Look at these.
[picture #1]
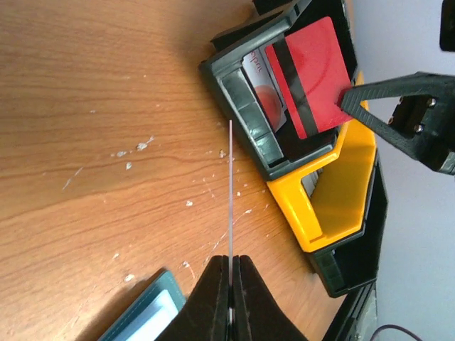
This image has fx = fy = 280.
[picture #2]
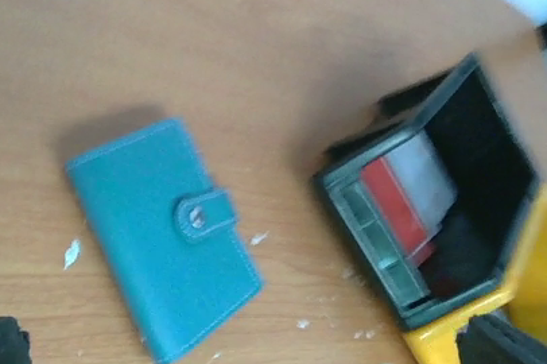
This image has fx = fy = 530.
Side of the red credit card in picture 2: right.
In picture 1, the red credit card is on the right.
